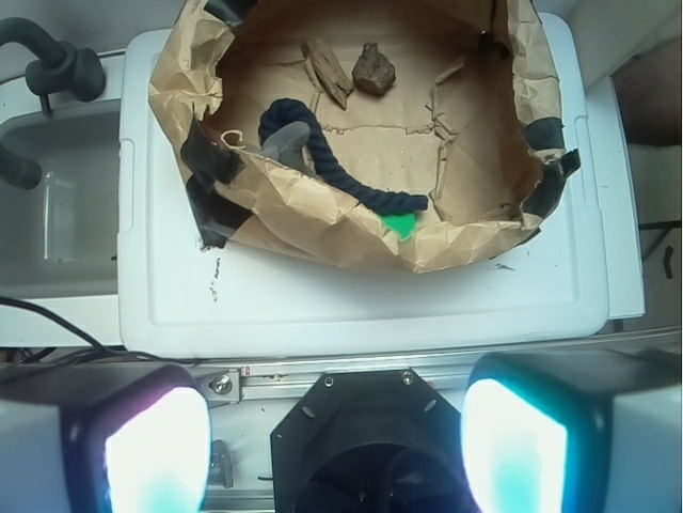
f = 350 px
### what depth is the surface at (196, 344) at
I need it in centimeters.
It's roughly 28.8cm from the lens.

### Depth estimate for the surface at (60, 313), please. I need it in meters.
Close to 0.297m.

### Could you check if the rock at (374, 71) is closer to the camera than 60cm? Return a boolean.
True

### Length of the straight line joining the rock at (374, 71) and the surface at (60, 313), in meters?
Looks like 0.341m.

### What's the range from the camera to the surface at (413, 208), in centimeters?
Its depth is about 27.5cm.

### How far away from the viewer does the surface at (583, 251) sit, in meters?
About 0.287m from the camera.

